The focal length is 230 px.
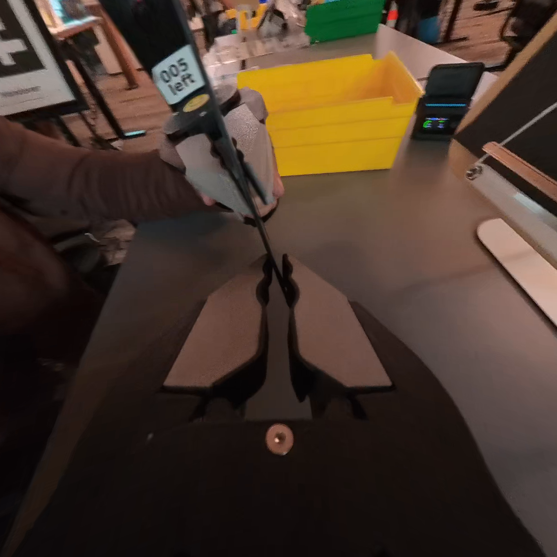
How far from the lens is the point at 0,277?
0.300m

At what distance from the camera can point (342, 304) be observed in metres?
0.094

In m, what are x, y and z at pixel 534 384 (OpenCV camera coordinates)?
(0.201, 0.083, 0.183)

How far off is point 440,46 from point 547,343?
14.878 feet

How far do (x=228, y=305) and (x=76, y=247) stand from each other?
1.692 metres

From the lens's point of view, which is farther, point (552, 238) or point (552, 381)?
point (552, 381)

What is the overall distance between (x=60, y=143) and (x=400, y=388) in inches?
19.27

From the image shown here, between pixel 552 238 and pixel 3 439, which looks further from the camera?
pixel 3 439

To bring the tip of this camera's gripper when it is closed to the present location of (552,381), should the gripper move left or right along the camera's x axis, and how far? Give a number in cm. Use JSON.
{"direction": "right", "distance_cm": 21.5}

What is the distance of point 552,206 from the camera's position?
16.3 cm

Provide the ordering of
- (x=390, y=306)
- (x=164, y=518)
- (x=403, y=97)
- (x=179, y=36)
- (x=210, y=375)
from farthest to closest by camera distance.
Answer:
1. (x=403, y=97)
2. (x=390, y=306)
3. (x=179, y=36)
4. (x=210, y=375)
5. (x=164, y=518)

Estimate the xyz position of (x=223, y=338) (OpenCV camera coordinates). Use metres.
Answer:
(-0.018, 0.020, 0.078)

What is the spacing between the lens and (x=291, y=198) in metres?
0.365

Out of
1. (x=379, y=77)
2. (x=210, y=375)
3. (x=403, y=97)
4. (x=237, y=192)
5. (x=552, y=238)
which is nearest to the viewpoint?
(x=210, y=375)

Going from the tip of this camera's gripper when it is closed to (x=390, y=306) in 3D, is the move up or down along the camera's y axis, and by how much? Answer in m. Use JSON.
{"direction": "down", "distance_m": 0.042}

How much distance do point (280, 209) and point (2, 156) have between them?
13.95 inches

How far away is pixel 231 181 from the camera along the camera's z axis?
134 mm

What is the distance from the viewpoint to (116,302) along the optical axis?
28.5 centimetres

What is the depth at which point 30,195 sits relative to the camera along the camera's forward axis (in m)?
0.324

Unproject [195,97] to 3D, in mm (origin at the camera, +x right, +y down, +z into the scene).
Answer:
(-75, -163, 210)

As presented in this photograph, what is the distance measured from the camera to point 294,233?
1.043ft

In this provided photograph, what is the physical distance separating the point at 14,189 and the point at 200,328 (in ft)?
1.395

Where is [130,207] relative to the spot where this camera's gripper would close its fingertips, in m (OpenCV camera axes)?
(-0.221, -0.092, 0.196)

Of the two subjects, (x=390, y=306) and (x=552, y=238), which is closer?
(x=552, y=238)

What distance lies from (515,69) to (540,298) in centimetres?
20.3

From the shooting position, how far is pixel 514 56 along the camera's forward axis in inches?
89.44

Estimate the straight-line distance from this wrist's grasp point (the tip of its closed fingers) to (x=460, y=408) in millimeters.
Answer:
183
